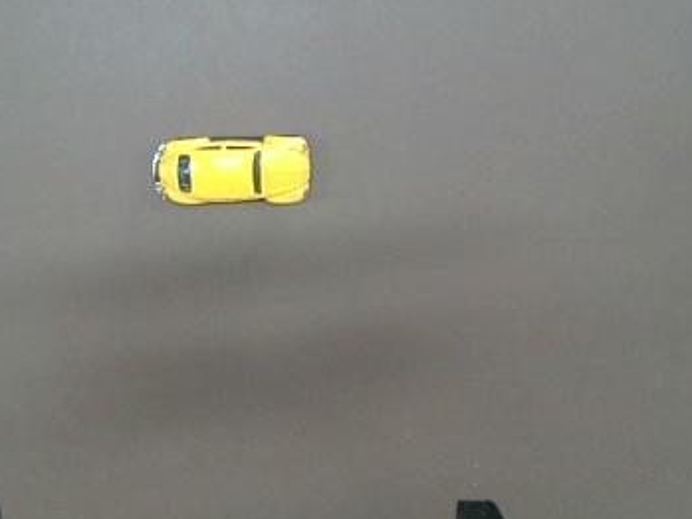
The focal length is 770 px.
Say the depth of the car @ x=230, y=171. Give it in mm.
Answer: ~516 millimetres
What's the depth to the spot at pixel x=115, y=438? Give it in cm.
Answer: ~58.3 centimetres
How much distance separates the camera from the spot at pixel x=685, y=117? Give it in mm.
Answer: ~584 millimetres
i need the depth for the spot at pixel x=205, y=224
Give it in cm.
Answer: ~55.6 centimetres
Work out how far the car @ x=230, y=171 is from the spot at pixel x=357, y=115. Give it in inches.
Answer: ~4.1 inches
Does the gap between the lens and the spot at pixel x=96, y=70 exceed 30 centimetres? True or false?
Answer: true
